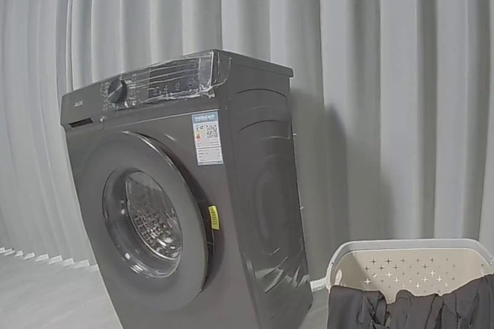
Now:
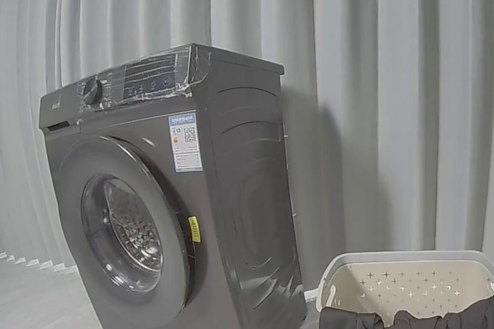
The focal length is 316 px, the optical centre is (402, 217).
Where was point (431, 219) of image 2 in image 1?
[430, 212]
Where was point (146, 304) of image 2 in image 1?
[164, 290]
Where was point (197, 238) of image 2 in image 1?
[216, 226]
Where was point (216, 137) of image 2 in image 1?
[234, 134]
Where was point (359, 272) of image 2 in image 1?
[363, 258]
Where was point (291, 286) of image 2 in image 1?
[297, 276]
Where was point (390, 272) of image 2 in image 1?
[392, 259]
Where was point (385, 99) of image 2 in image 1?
[387, 100]
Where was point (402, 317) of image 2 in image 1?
[403, 295]
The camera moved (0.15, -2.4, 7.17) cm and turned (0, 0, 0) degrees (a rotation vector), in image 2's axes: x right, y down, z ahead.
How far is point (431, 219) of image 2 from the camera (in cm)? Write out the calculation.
Match in image 1: (430, 212)
Lens distortion: small
Without the rotation = (430, 212) rotated by (0, 0, 0) degrees = (430, 212)
Disparity in y = 212 - 219 = -7 px, too small to triangulate
Depth by eye ≈ 115.4 cm
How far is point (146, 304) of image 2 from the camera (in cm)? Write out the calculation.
Match in image 1: (164, 290)
Lens distortion: too large to triangulate
Depth by eye ≈ 62.3 cm
